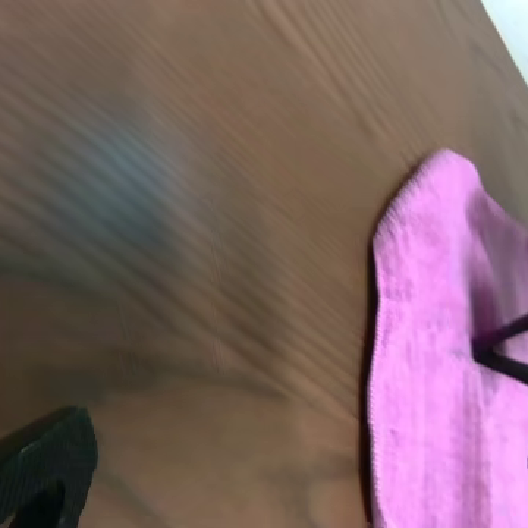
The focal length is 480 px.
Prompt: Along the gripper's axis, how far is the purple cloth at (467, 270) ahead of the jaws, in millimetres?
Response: 271 millimetres

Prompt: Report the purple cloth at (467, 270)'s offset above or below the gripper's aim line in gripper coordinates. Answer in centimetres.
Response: down by 10.1 centimetres

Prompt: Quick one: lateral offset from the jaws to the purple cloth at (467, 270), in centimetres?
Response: right by 12.7 centimetres

